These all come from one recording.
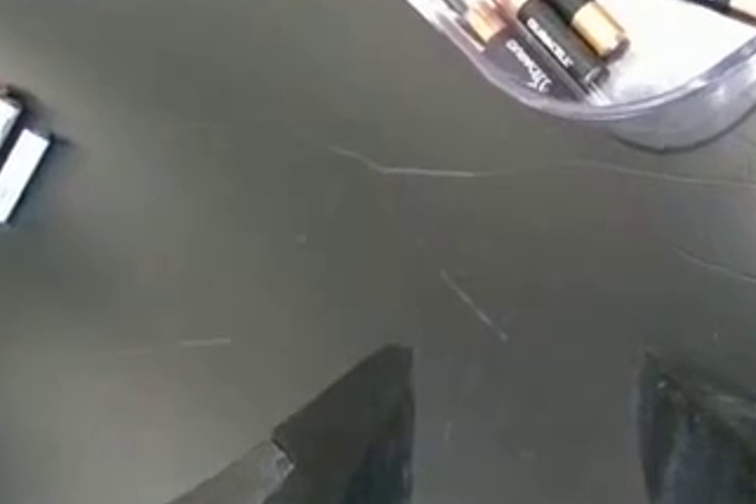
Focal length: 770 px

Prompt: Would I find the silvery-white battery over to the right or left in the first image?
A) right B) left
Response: B) left

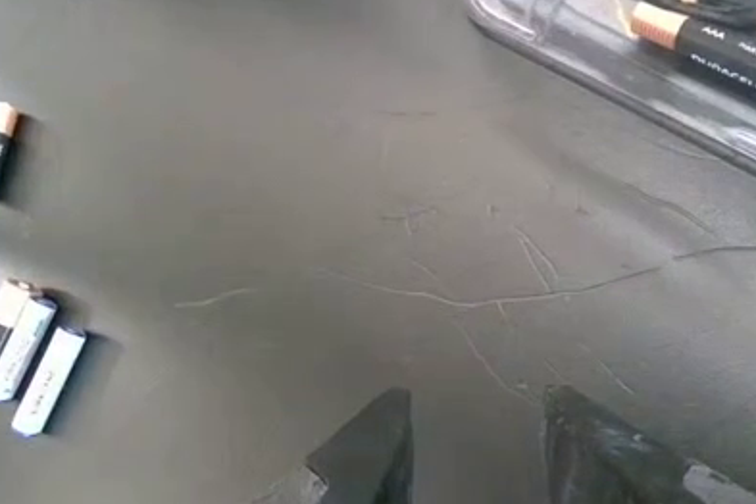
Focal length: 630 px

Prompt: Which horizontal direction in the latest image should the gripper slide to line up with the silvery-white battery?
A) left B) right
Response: A) left

